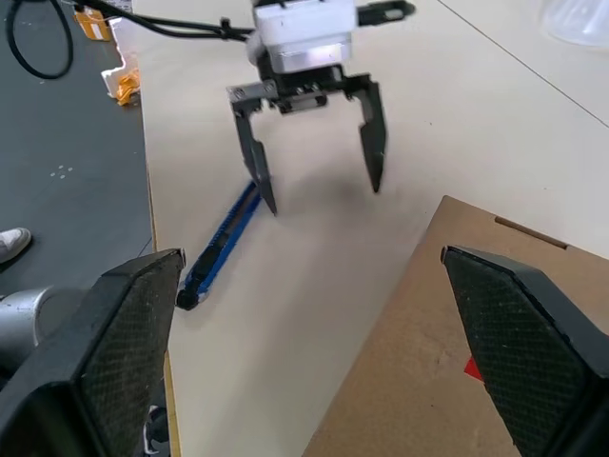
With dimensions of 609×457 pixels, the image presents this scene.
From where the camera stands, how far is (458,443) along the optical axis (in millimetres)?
128

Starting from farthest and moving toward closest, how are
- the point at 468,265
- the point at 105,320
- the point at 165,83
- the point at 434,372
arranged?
the point at 165,83 > the point at 434,372 > the point at 468,265 > the point at 105,320

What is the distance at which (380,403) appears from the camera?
14.0cm

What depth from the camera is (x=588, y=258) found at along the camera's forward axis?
0.18 meters

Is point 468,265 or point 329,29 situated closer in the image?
point 468,265

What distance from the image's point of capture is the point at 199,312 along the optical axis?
8.71 inches

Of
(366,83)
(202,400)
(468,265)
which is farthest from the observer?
(366,83)

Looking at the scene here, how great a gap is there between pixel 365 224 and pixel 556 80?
271 mm

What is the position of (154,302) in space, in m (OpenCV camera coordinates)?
(-0.032, 0.016, 0.083)

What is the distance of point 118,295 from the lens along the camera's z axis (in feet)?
0.23

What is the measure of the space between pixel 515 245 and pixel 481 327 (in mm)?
119

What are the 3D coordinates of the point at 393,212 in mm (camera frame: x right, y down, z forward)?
(65, -11, 262)

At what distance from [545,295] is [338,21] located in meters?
0.15

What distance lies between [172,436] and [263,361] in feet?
0.18

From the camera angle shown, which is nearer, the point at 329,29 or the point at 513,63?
the point at 329,29

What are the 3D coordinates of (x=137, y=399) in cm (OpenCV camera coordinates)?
(-3.2, 3.3, 7.3)

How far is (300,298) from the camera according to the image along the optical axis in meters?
0.23

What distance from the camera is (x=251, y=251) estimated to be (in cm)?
24.8

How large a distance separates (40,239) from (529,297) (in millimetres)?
1226

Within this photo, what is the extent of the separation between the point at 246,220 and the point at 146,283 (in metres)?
0.18

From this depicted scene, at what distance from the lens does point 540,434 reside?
65 mm

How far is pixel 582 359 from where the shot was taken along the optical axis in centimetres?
5.7
